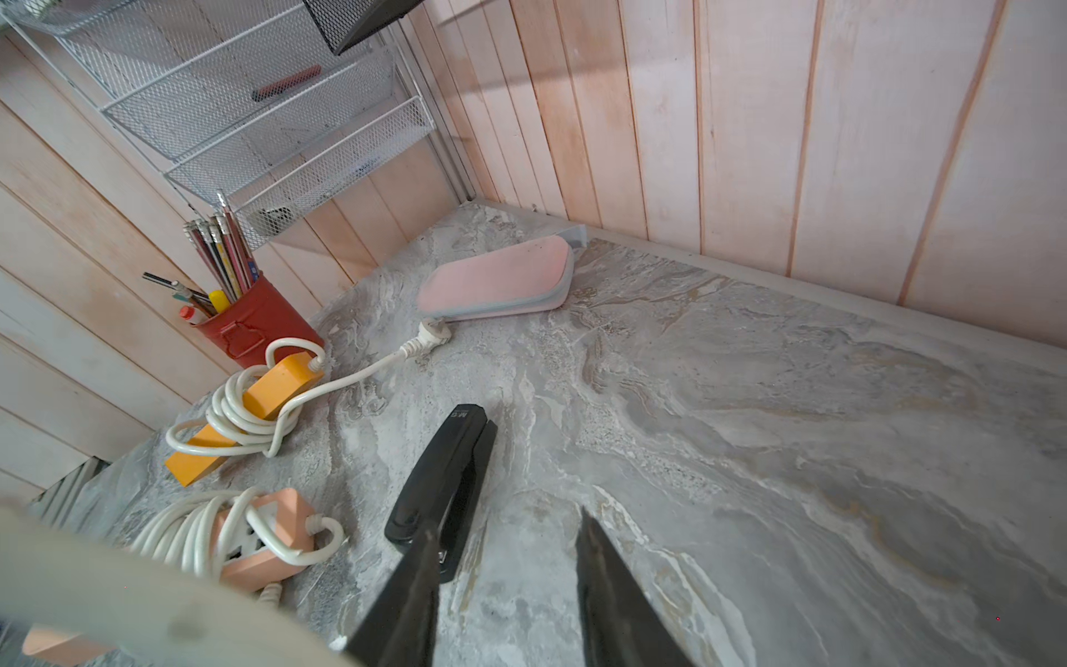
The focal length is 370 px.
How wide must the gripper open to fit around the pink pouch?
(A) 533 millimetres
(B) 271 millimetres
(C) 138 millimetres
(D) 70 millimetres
D
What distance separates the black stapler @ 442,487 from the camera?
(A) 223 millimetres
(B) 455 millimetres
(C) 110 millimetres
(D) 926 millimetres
A
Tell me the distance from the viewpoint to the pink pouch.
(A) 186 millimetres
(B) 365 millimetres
B
